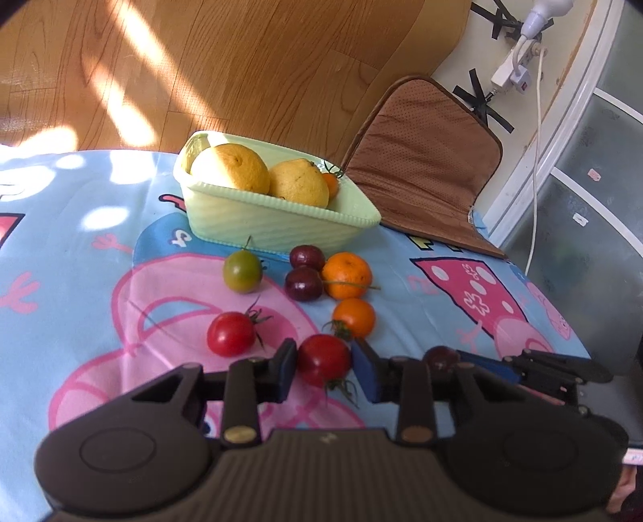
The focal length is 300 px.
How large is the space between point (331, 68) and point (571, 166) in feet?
2.070

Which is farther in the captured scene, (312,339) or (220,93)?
(220,93)

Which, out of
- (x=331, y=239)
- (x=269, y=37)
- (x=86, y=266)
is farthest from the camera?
(x=269, y=37)

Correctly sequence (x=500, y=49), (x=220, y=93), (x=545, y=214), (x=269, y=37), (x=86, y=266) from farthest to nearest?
(x=545, y=214), (x=500, y=49), (x=220, y=93), (x=269, y=37), (x=86, y=266)

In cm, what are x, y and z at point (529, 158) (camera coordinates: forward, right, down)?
(60.6, 52.3, -30.5)

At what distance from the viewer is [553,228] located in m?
0.591

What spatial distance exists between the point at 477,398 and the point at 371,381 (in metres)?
0.047

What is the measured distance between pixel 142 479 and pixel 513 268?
66.8 cm

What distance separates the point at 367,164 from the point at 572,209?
0.532m

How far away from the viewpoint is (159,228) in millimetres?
206

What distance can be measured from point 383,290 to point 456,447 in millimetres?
213

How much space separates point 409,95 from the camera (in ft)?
1.307

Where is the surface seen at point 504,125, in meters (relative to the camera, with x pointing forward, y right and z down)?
(0.529, 0.399, -0.341)

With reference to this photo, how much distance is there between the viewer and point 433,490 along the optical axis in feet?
0.137

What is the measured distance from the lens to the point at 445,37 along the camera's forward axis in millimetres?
324

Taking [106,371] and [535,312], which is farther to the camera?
[535,312]

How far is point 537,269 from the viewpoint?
633 mm

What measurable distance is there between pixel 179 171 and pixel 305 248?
0.110 m

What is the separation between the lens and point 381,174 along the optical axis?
0.497 metres

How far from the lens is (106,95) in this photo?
252mm

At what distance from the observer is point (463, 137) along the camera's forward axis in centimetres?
49.4

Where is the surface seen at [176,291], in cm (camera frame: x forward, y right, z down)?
(17.0, -9.5, 1.0)

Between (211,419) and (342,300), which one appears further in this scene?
(342,300)
